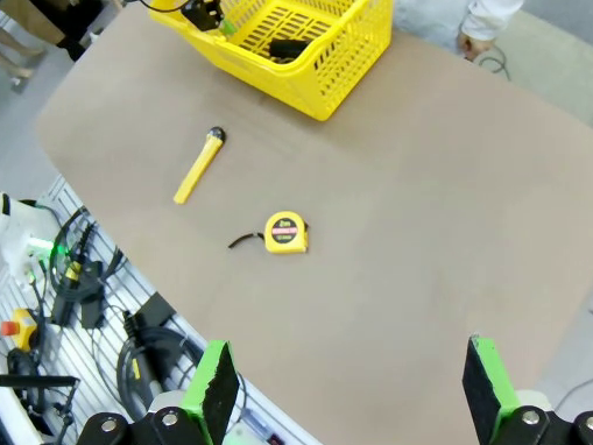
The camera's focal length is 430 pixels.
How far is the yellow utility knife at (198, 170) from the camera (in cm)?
71.2
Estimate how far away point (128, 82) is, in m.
0.803
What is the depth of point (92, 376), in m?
0.765
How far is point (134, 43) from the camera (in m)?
0.845
